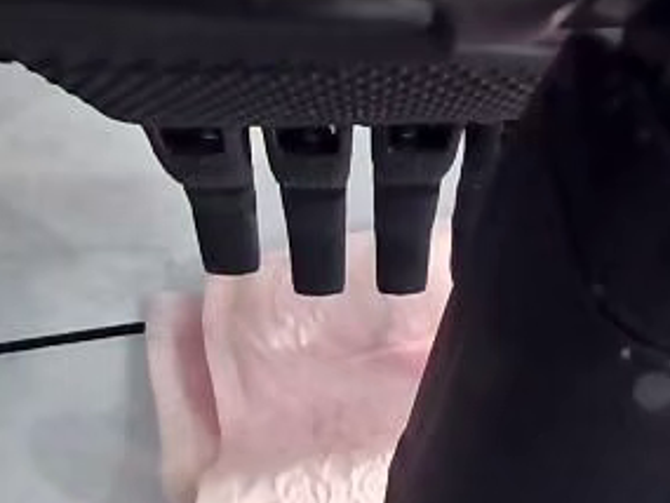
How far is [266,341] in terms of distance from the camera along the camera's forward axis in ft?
1.265

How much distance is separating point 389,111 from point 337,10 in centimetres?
2.7

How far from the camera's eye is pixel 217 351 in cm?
38.8

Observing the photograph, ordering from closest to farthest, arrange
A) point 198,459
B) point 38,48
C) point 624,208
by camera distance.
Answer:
point 624,208
point 38,48
point 198,459

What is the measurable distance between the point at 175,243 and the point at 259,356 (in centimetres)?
11.6

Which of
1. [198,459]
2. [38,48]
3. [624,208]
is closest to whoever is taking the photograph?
[624,208]

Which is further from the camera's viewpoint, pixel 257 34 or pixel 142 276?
pixel 142 276

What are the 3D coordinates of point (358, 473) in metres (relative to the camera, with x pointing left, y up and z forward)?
(-0.012, -0.115, 0.360)

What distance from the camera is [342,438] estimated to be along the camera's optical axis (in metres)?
0.368

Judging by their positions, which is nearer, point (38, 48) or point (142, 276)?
point (38, 48)

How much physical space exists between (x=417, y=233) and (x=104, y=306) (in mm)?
356

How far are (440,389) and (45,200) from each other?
0.474 metres

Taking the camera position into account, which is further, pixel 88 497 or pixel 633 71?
pixel 88 497

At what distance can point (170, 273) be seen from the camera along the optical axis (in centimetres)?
46.3

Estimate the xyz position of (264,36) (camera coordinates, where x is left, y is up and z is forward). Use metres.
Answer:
(0.005, 0.017, 0.062)

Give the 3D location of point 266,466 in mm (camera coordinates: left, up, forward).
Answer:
(36, -113, 370)

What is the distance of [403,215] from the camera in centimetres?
14.7

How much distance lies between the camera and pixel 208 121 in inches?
3.48

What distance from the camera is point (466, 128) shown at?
121 mm

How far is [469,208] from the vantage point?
135 millimetres

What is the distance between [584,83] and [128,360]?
1.446ft

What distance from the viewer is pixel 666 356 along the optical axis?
0.147ft

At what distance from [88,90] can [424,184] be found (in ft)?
0.238
